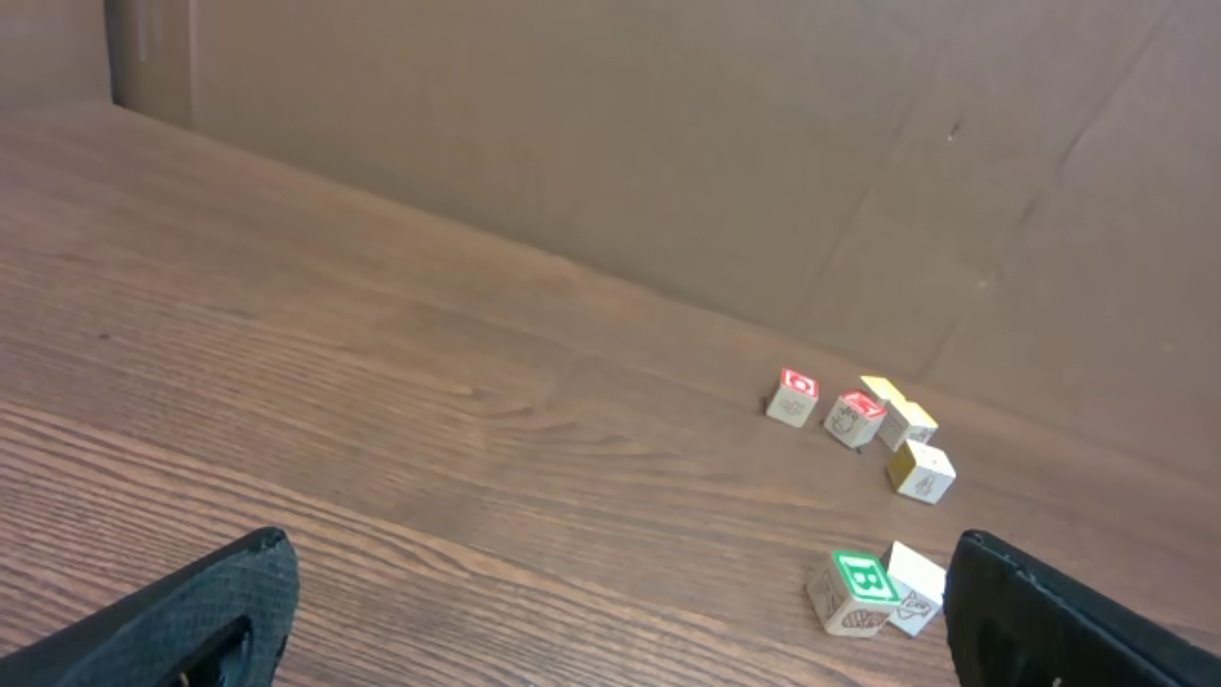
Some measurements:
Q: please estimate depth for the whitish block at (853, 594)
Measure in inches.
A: 12 in
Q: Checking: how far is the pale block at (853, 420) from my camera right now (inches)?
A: 19 in
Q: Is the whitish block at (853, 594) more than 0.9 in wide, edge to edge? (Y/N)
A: Y
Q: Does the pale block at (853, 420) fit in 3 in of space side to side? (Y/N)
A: Y
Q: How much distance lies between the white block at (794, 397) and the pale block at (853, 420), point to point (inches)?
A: 2 in
